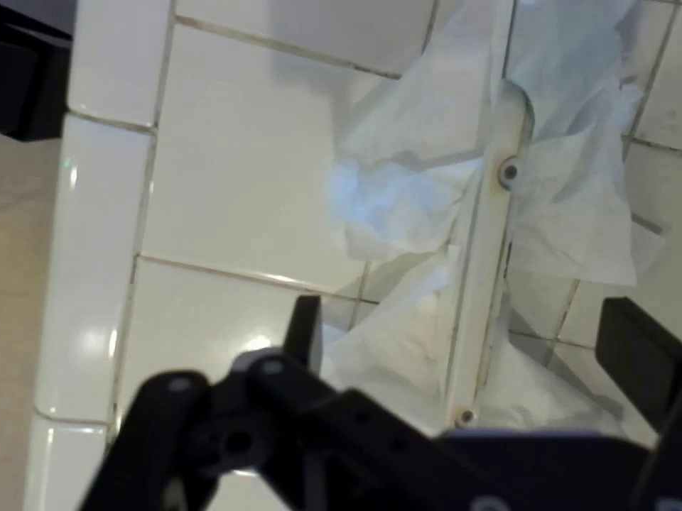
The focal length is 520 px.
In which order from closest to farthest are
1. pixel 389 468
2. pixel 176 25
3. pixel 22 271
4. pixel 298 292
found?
pixel 389 468
pixel 176 25
pixel 298 292
pixel 22 271

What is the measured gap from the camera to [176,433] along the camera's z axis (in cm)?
9.3

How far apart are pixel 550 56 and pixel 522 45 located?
13 mm

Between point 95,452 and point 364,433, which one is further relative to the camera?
point 95,452

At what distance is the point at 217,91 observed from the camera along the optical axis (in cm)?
24.2

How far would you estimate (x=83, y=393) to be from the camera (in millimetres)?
279

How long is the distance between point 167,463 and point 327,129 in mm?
188

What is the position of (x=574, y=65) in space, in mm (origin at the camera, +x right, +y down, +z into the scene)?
(100, -81, 219)

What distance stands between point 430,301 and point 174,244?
0.432 feet

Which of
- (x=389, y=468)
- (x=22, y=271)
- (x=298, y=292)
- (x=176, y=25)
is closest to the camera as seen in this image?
(x=389, y=468)

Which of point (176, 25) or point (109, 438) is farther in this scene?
point (109, 438)

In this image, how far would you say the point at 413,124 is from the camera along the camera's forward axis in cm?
24.4

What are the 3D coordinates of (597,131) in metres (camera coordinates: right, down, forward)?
(0.111, -0.054, 0.221)

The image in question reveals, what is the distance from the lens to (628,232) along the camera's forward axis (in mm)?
235

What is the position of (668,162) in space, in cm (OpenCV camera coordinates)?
(16.9, -4.8, 26.1)

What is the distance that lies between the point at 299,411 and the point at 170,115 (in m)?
0.189

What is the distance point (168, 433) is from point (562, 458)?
0.069m

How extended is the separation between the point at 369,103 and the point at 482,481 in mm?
202

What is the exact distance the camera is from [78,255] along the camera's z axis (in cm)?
25.9

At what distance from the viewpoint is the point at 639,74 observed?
0.247 m

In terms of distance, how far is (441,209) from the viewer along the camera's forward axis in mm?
229

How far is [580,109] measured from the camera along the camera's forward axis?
0.725 ft

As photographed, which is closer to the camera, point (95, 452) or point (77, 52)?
point (77, 52)
